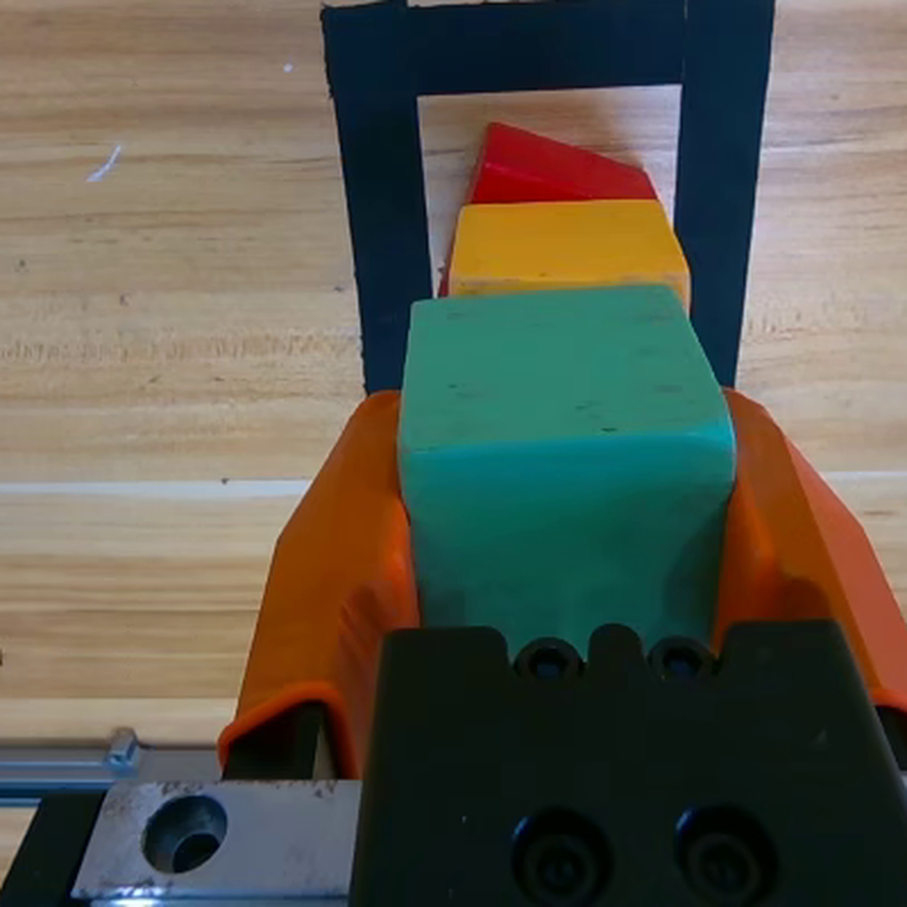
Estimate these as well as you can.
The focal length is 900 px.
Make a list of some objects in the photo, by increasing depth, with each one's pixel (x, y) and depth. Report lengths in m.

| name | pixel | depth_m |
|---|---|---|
| yellow block | [522, 246] | 0.156 |
| red block | [515, 164] | 0.191 |

